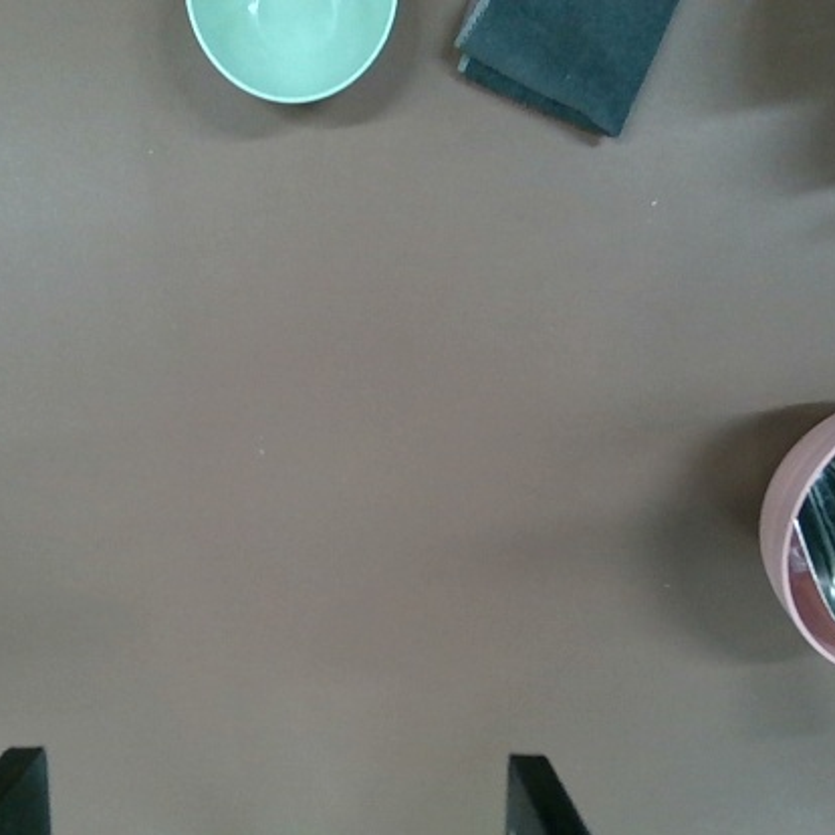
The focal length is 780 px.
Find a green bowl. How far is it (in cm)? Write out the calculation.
Location: (293, 51)
Endpoints: (204, 51), (380, 51)
Apparent size = 380 - 204 = 176 px
Actual size: about 10.4 cm
Depth = focal length * actual size / apparent size = 780 * 10.4 / 176 = 46.1 cm
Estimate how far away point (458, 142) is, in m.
0.505
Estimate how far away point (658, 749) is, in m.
0.627
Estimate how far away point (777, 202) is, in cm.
51.3
